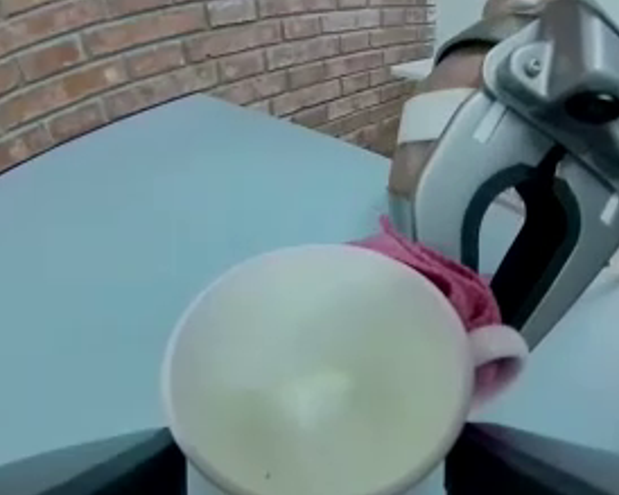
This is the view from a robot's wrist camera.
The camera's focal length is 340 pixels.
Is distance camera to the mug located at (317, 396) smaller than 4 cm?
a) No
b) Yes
a)
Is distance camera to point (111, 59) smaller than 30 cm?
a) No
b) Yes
a)
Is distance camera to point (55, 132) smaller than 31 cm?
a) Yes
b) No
b)
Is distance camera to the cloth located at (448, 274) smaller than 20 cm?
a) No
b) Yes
b)
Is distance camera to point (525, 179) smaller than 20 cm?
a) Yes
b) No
a)
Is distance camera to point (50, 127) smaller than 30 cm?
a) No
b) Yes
a)
